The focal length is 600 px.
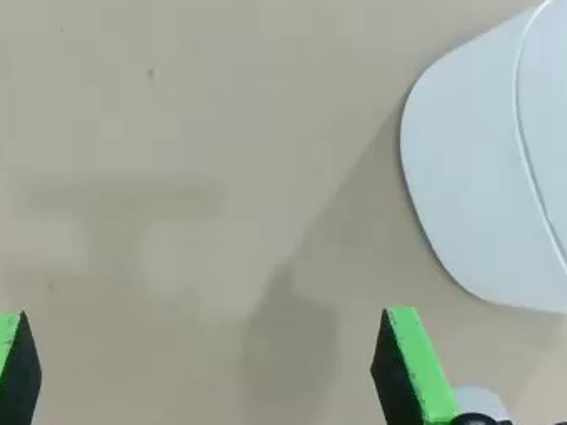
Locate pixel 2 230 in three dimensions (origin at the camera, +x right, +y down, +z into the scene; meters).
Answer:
(-0.114, 0.008, 0.228)

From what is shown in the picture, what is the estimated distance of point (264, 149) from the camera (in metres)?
0.260

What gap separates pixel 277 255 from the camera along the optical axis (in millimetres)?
260

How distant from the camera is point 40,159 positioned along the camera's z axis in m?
0.233

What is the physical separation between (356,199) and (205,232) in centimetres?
6.9

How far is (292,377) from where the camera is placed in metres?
0.260

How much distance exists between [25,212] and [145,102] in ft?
0.222

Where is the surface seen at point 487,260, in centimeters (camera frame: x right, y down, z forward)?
(8.7, 2.1, 24.9)

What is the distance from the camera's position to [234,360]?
25.3cm

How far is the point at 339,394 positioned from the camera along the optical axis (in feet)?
0.872

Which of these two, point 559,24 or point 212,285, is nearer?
point 559,24

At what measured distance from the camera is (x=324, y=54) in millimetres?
270

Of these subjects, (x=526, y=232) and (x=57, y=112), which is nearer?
(x=526, y=232)

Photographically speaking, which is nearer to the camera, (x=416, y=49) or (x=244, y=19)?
(x=244, y=19)

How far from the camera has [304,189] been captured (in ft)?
0.868

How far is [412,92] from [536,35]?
9.0cm

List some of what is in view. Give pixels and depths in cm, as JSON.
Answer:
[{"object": "white round bin", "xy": [559, 184], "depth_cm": 18.5}]

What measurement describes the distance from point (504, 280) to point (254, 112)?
131 millimetres
